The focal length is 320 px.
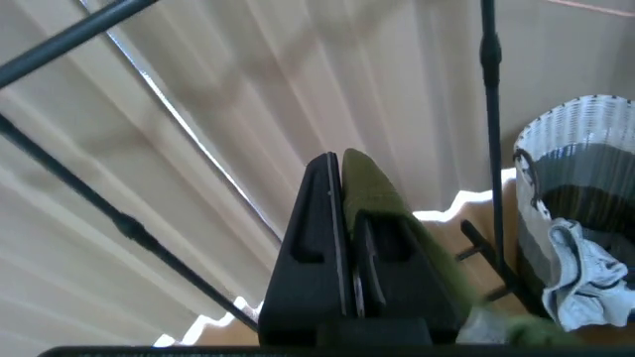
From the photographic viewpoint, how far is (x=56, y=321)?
1052 mm

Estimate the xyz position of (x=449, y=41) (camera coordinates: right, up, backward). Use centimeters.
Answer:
(31.4, 31.8, -74.1)

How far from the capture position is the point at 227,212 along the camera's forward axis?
91.3 centimetres

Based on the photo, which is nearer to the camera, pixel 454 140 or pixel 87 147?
pixel 87 147

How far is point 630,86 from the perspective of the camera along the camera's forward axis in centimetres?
93.6

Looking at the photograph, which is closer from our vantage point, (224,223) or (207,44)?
(207,44)

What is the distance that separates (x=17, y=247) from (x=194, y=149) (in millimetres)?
548

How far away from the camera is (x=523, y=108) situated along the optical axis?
0.91 meters

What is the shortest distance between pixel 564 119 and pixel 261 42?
840 mm

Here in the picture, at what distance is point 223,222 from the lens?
36.25 inches

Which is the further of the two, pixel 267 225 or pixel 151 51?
pixel 267 225

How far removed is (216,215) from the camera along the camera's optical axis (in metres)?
0.90

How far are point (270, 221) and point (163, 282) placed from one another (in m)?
0.42

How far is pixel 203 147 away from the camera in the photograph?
2.510ft

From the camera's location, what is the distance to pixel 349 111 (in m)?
0.81

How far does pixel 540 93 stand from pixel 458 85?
27.3 cm

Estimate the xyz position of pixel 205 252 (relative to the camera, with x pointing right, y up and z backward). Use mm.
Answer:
(-328, -224, -979)

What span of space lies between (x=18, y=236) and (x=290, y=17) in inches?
33.79

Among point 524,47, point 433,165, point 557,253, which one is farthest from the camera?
point 433,165

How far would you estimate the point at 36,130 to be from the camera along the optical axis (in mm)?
658

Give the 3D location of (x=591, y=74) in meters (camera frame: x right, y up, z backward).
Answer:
(0.770, 0.288, -0.885)

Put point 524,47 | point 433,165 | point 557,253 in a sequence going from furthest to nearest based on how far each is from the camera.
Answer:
point 433,165, point 524,47, point 557,253

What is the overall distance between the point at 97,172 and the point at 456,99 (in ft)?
2.94
